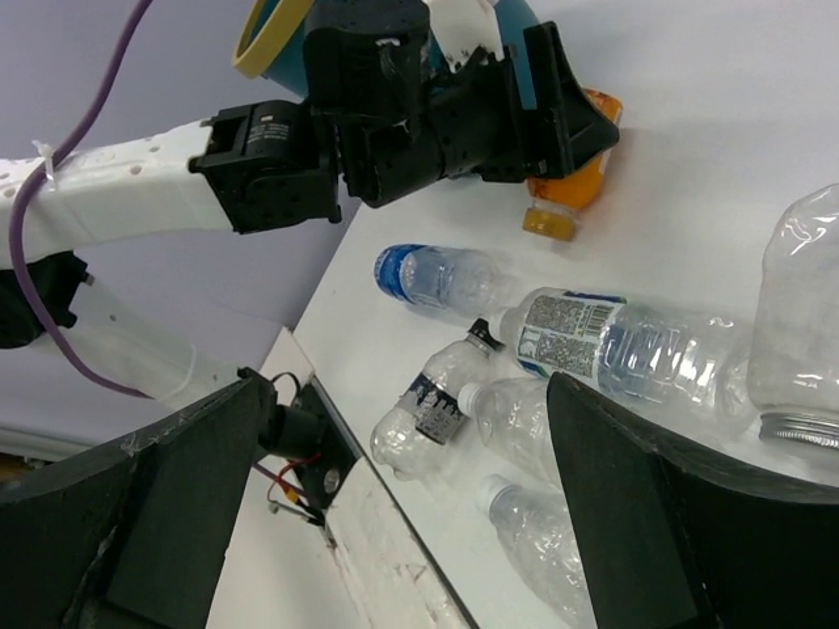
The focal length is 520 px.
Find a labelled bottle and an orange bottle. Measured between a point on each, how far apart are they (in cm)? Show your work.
Labelled bottle: pixel (409, 438), depth ≈ 44.1 cm
Orange bottle: pixel (560, 199), depth ≈ 42.1 cm
Difference across the image ≈ 23.4 cm
Depth difference = 44.1 - 42.1 = 2.0 cm
Total distance = sqrt(difference across the image^2 + depth difference^2) = sqrt(23.4^2 + 2.0^2) = 23.5 cm
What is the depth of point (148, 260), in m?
0.77
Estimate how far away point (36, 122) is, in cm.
64.8
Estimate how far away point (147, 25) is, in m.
0.66
